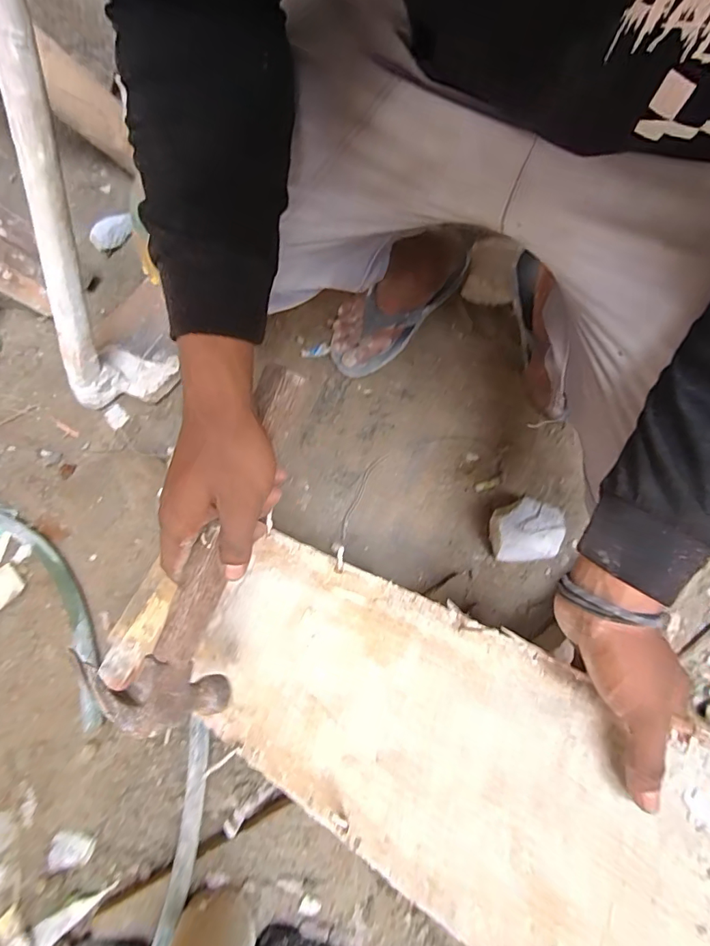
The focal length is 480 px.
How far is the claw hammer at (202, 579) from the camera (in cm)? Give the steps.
Edge pixels: (304, 377), (92, 692)
Physical size across the line of sight ≈ 27.7 cm
Size in pixels = √((304 - 92)² + (692 - 377)²) = 380 px
Distance = focal length × physical size / size in pixels = 480 × 27.7 / 380 = 35.0 cm
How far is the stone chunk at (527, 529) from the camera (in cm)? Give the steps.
Edge pixels: (488, 529), (566, 529)
Physical size across the line of sight ≈ 10.7 cm
Size in pixels = 566 - 488 = 78 px
Distance = focal length × physical size / size in pixels = 480 × 10.7 / 78 = 65.8 cm
